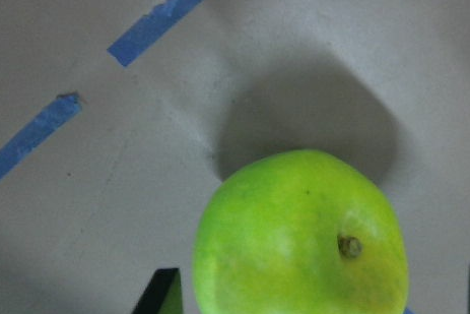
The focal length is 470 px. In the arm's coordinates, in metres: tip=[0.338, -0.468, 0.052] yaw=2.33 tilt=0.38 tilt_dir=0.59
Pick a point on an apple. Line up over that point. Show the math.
Apple: pixel (299, 260)
Going straight down, the gripper lands at: (322, 275)
Error right in the picture ≈ -0.007 m
Error up in the picture ≈ 0.010 m
Picture right, in the arm's axes = (cos(yaw), sin(yaw)) = (cos(2.33), sin(2.33)) = (-0.688, 0.725)
Picture up, in the arm's axes = (-sin(yaw), cos(yaw)) = (-0.725, -0.688)
Move = error right × picture right + error up × picture up = -0.007 × (-0.688, 0.725) + 0.010 × (-0.725, -0.688) = (-0.002, -0.012) m
Target = tip + move = (0.338, -0.468) + (-0.002, -0.012) = (0.336, -0.480) m
Distance to move = √((-0.002)² + (-0.012)²) = 0.012 m
Lined up to begin with (within 0.02 m)? 0.012 < 0.02, so yes
